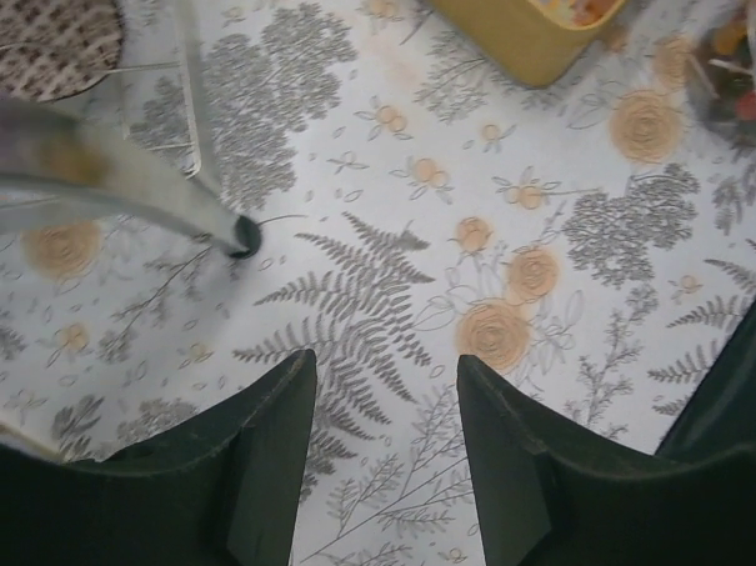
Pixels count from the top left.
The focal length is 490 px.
Input: which way to nudge the arm for the jar, left or right
Answer in a sentence.
Output: Aligning the TCP with the jar requires a shift to the right.
Input: How far must the jaws travel forward to reach the level of the jar? Answer in a sentence.
Output: The along-axis distance from the fingertips to the jar works out to 168 mm.
